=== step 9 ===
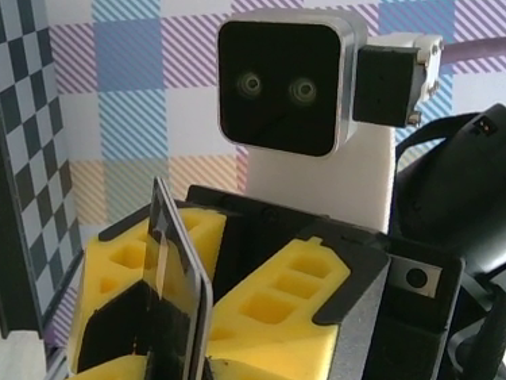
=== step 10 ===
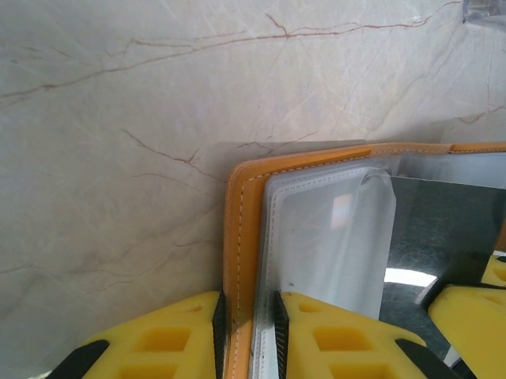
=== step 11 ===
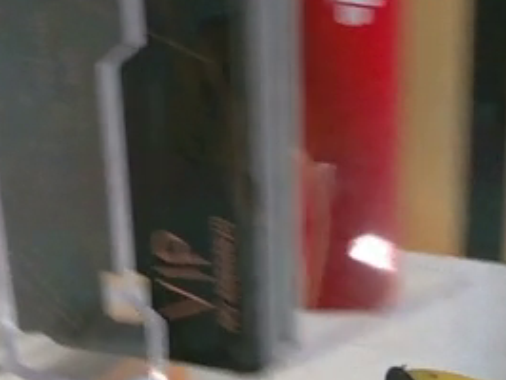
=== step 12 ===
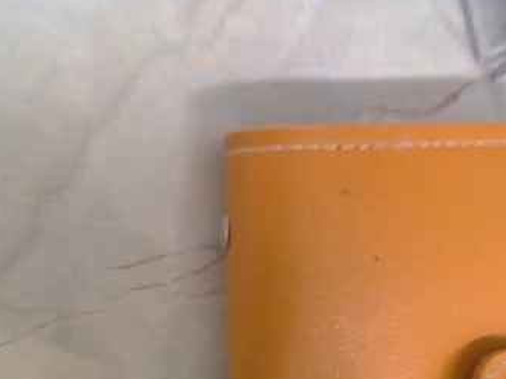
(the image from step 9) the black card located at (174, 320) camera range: 81 millimetres
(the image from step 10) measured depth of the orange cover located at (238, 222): 80 millimetres
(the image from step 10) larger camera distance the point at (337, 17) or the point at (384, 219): the point at (384, 219)
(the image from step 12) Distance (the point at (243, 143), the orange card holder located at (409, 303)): 40 millimetres
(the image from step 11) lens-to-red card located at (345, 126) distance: 173 millimetres
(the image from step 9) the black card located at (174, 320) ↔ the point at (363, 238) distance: 86 millimetres
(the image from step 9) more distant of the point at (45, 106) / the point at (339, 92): the point at (45, 106)
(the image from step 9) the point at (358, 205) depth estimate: 182 millimetres
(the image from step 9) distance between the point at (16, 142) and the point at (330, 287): 436 millimetres
